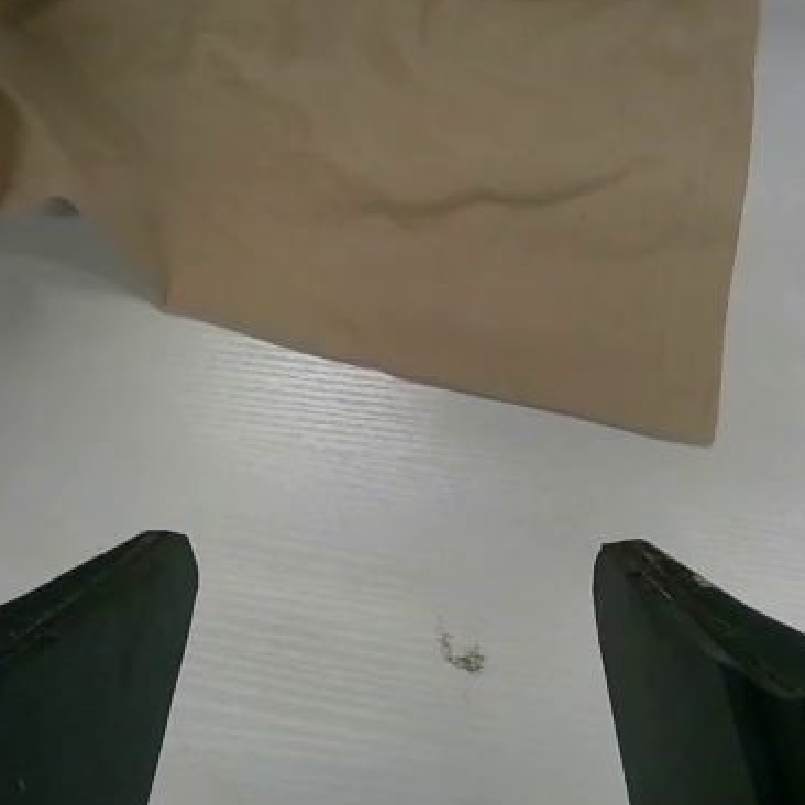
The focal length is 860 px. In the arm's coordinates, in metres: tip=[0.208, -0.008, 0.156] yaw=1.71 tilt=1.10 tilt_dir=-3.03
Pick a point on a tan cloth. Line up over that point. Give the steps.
Tan cloth: pixel (423, 146)
Where the gripper would land: (384, 597)
Offset right in the picture ≈ 0.012 m
Offset up in the picture ≈ 0.168 m
Picture right, in the arm's axes = (cos(yaw), sin(yaw)) = (cos(1.71), sin(1.71)) = (-0.139, 0.990)
Picture up, in the arm's axes = (-sin(yaw), cos(yaw)) = (-0.990, -0.139)
Move = offset right × picture right + offset up × picture up = 0.012 × (-0.139, 0.990) + 0.168 × (-0.990, -0.139) = (-0.168, -0.011) m
Target = tip + move = (0.208, -0.008) + (-0.168, -0.011) = (0.040, -0.019) m
Length of the move = √((-0.168)² + (-0.011)²) = 0.168 m
Already lined up (within 0.02 m)? 0.168 ≥ 0.02, so no
